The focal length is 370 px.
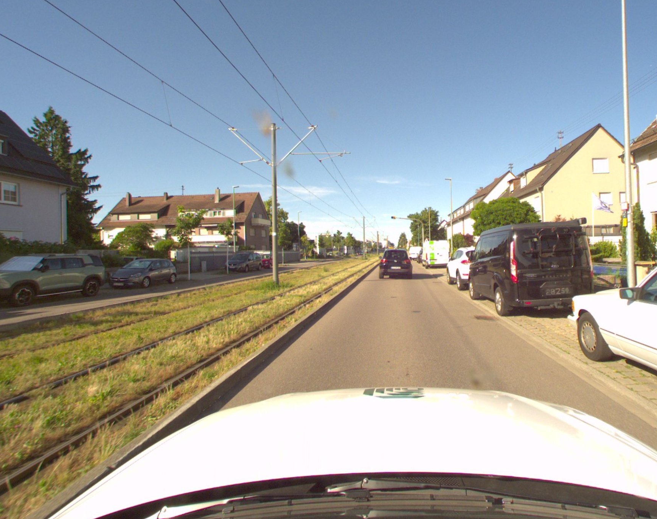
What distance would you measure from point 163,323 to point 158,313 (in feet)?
6.59

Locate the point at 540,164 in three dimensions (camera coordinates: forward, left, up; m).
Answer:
(31.49, -19.92, 8.80)

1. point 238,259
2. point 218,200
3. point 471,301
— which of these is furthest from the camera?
point 218,200

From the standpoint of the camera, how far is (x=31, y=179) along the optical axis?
26.1m

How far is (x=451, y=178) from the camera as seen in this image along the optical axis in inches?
1430

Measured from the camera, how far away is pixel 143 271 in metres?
21.2

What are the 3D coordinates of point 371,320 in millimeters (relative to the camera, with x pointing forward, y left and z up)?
(8161, -1000, -1345)

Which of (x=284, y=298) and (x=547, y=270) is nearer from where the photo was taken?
(x=547, y=270)

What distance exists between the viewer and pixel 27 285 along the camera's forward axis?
49.7ft

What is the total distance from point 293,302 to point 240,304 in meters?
1.52

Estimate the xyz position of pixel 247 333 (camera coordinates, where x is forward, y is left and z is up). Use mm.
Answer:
(7692, 1518, -1426)

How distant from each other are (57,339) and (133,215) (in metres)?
63.5

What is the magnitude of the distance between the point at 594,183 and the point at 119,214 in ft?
221

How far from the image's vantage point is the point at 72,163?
126 feet

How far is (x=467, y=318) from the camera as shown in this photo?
799 centimetres

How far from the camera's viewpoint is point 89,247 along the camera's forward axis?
34.3 metres

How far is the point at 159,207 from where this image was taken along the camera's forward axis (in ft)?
217

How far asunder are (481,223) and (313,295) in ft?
46.4

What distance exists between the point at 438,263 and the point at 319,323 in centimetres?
2242

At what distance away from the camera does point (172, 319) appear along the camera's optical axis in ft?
31.3

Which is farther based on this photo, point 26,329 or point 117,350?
point 26,329

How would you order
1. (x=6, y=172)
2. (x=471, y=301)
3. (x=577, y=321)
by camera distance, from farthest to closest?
(x=6, y=172) > (x=471, y=301) > (x=577, y=321)
